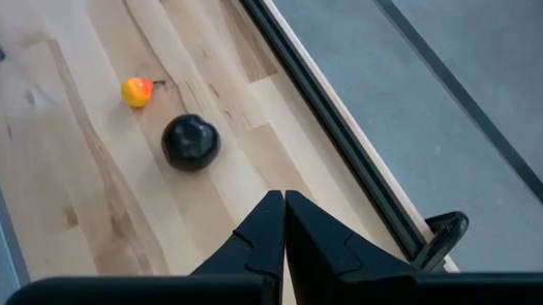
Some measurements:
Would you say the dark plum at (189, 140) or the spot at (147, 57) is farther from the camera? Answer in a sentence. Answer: As for the dark plum at (189, 140) and the spot at (147, 57), the farther away is the spot at (147, 57).
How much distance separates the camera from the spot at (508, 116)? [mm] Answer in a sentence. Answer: The estimated depth of the spot at (508, 116) from the camera is 1575 millimetres.
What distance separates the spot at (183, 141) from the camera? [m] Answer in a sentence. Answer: The z-distance from the camera to the spot at (183, 141) is 0.319 metres.
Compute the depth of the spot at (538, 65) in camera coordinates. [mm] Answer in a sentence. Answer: The camera sees the spot at (538, 65) at a depth of 1723 millimetres.
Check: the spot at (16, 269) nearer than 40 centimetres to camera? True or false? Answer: True.
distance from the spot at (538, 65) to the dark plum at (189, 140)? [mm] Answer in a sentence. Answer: The segment joining the spot at (538, 65) and the dark plum at (189, 140) has a length of 2038 millimetres.
